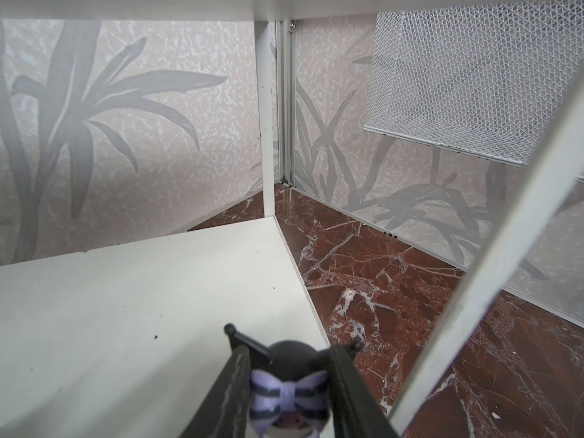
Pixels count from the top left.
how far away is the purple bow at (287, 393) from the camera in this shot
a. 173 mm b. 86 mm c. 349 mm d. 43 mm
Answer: b. 86 mm
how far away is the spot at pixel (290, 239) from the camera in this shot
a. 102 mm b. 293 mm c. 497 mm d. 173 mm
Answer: c. 497 mm
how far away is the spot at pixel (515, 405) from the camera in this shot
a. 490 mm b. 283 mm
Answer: b. 283 mm
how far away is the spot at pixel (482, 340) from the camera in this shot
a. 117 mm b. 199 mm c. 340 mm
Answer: c. 340 mm
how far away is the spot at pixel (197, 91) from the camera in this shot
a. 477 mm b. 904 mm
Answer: a. 477 mm
